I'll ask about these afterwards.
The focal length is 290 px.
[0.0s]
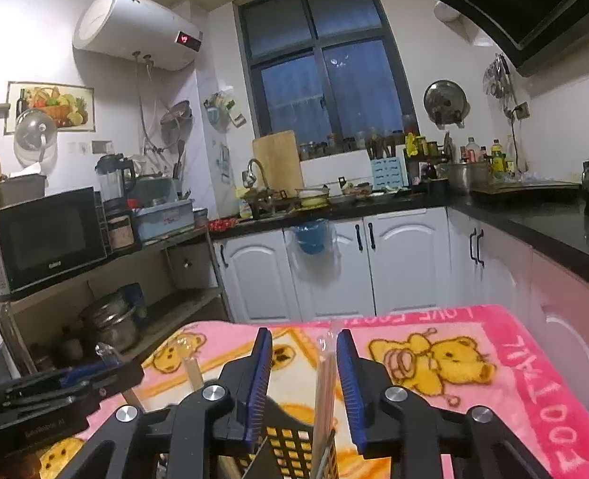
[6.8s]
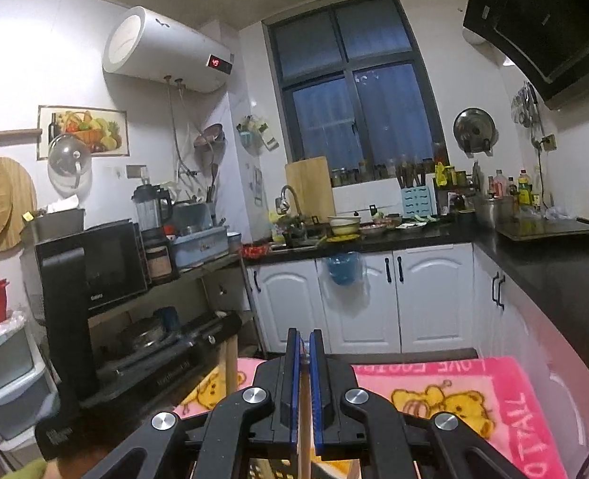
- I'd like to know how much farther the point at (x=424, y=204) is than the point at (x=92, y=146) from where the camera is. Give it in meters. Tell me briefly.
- By about 0.54 m.
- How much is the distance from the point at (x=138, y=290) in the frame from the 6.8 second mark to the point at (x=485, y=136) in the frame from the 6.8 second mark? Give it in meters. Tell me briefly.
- 2.05 m
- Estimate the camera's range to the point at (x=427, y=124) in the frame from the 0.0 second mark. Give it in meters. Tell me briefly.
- Around 1.64 m.
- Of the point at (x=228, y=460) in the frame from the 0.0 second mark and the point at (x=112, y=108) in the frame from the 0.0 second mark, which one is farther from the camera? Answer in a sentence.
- The point at (x=112, y=108) in the frame from the 0.0 second mark is more distant.
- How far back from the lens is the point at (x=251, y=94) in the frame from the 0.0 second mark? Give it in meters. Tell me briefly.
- Maybe 2.01 m.
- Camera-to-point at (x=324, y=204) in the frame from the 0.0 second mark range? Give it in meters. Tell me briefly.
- I'd estimate 1.62 m.
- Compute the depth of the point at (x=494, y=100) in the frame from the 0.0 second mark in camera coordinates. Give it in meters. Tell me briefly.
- Estimated at 1.34 m.
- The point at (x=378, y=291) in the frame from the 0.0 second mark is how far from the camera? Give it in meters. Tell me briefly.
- Estimated at 1.41 m.
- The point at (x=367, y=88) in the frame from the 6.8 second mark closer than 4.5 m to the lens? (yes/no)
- yes
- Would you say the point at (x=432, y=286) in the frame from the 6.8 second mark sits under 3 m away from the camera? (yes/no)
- yes
